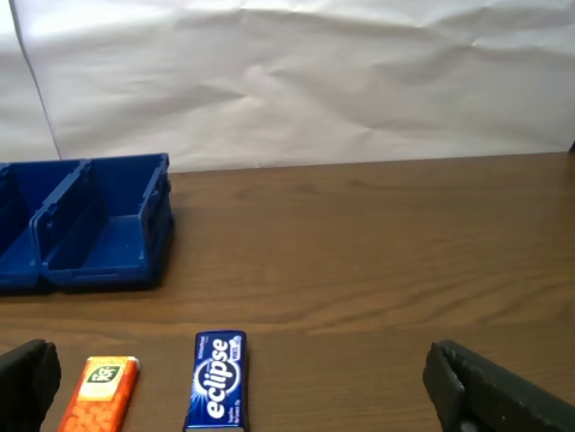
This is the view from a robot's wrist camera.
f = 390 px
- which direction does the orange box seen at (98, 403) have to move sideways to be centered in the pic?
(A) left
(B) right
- B
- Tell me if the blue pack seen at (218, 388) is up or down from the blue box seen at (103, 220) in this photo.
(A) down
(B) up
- A
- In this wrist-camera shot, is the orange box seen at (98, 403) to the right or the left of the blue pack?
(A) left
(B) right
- A
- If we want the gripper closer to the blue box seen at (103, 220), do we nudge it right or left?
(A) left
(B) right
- A
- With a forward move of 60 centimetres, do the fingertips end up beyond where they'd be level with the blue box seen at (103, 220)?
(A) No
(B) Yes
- B
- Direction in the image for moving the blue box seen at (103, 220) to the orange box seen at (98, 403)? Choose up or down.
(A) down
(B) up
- A
